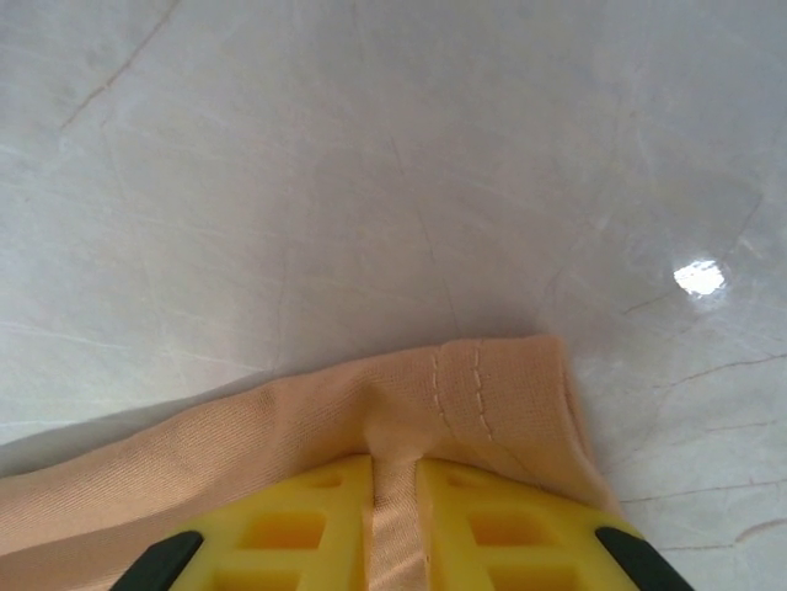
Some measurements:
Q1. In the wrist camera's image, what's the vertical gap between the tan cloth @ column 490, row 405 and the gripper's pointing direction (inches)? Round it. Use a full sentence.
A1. The up/down offset of the tan cloth @ column 490, row 405 from the tool axis, in the tool frame, is 1 inch up.

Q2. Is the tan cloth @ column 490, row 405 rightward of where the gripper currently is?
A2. Yep.

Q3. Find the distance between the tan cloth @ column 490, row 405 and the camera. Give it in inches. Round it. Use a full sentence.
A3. The distance from the camera to the tan cloth @ column 490, row 405 is 3 inches.

